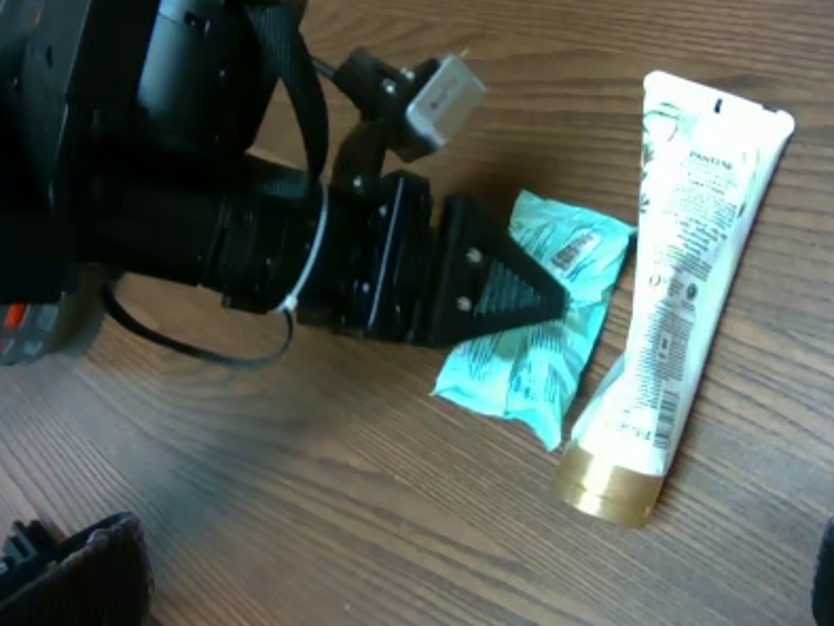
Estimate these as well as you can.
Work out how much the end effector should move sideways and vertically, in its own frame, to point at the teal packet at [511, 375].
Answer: Right 0.015 m / down 0.109 m.
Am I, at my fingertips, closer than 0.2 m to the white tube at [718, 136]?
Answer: No.
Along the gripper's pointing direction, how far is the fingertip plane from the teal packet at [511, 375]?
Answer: 0.233 m.
